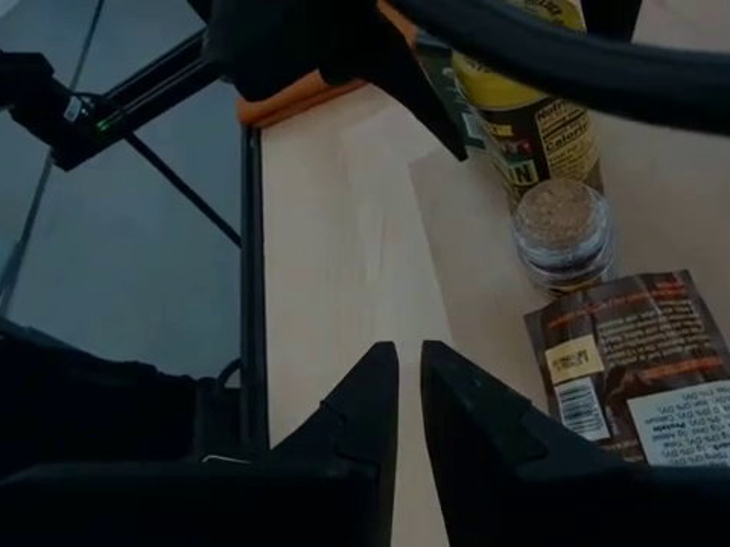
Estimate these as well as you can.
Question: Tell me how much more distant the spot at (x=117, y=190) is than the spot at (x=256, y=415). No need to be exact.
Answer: around 180 cm

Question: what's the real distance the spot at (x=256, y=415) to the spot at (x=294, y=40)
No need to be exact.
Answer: around 22 cm

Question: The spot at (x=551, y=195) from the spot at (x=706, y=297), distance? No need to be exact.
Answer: around 8 cm

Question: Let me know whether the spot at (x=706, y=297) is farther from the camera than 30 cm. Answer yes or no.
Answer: no

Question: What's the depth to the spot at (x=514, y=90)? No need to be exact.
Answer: around 18 cm

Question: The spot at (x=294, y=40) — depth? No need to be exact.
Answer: around 15 cm

